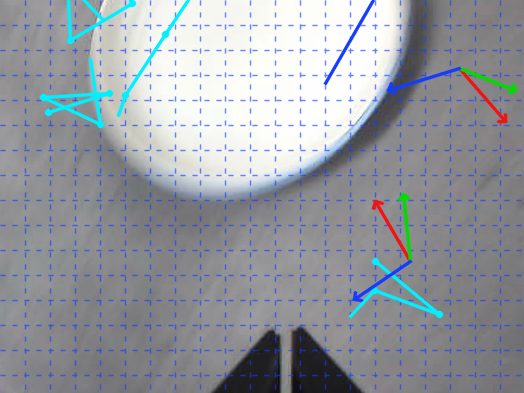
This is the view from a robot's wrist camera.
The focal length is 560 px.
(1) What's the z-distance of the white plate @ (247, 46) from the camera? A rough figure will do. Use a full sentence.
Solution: The distance from the camera to the white plate @ (247, 46) comes out to 15 in.
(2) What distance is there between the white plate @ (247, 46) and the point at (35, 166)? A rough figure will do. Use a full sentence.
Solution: A string stretched from the white plate @ (247, 46) to the point at (35, 166) would measure 7 in.
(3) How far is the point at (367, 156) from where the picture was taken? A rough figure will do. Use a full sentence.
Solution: Relative to the camera, the point at (367, 156) sits at a depth of 14 in.
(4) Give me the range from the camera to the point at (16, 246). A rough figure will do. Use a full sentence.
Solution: The z-distance from the camera to the point at (16, 246) is 16 in.
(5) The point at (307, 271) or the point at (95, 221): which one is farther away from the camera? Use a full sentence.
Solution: Of the point at (307, 271) and the point at (95, 221), the camera is farther from the point at (95, 221).
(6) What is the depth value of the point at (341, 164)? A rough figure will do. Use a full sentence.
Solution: The distance between the lens and the point at (341, 164) is 14 in.
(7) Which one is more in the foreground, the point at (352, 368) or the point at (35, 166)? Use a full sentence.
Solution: The nearer to the camera, of the point at (352, 368) and the point at (35, 166), is the point at (352, 368).
